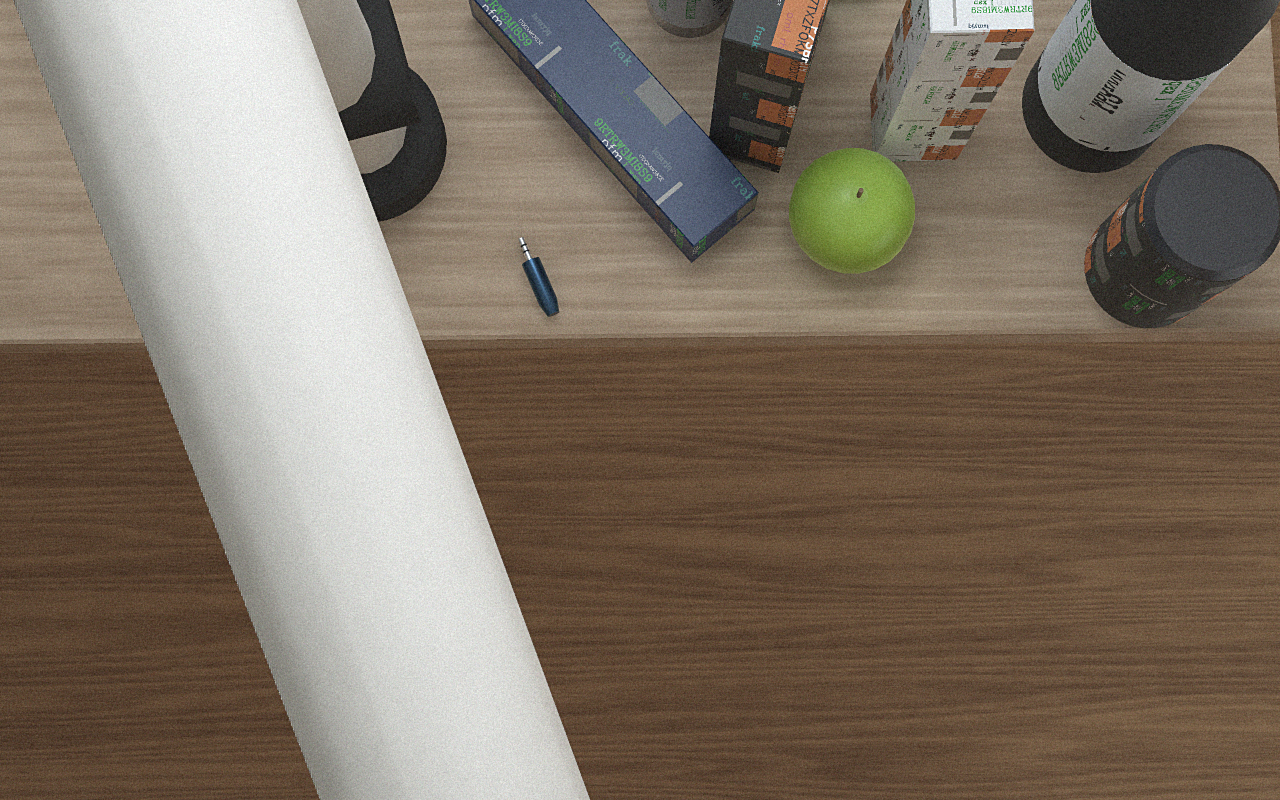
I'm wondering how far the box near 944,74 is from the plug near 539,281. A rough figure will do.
The distance of the plug near 539,281 from the box near 944,74 is about 243 mm.
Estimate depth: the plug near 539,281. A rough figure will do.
The z-distance from the camera to the plug near 539,281 is 946 mm.
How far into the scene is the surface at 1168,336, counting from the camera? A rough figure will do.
In this image, the depth of the surface at 1168,336 is roughly 966 mm.
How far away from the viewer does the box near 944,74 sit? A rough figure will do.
The box near 944,74 appears at a camera distance of 828 mm.
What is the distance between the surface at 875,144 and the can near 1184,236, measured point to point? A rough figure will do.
Taking depth into account, the surface at 875,144 and the can near 1184,236 are 185 mm apart.
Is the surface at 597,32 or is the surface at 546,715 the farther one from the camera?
Between the surface at 597,32 and the surface at 546,715, the greater distance from the camera belongs to the surface at 597,32.
